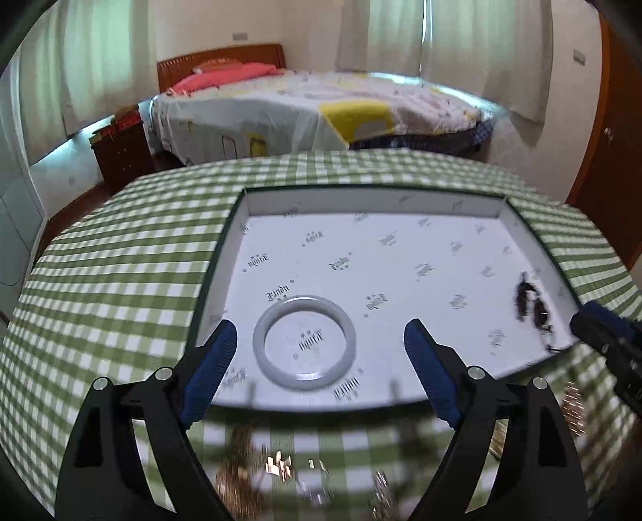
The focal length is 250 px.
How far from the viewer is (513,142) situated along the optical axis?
109.2cm

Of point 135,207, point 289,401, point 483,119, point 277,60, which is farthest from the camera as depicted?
point 277,60

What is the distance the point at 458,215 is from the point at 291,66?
9.010ft

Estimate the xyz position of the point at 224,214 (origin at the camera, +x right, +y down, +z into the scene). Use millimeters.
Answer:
(-114, -53, 273)

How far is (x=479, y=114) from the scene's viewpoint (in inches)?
40.22

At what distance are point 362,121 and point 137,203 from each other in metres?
0.464

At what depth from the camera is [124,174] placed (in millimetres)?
1393

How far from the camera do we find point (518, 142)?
1065mm

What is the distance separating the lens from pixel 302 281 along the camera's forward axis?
20.1 cm

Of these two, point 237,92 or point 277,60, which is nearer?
point 237,92

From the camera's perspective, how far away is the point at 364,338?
6.49 inches

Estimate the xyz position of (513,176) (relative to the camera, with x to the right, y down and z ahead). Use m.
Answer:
(0.473, -0.201, 0.446)

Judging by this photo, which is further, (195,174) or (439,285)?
(195,174)

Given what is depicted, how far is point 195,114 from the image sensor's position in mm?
801

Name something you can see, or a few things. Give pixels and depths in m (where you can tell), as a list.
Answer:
- white translucent round bangle (305, 342)
- green-and-white checked tablecloth (120, 257): 0.223 m

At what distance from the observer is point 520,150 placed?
1084mm

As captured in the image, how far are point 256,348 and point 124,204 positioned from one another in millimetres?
356

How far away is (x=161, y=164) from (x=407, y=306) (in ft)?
7.212
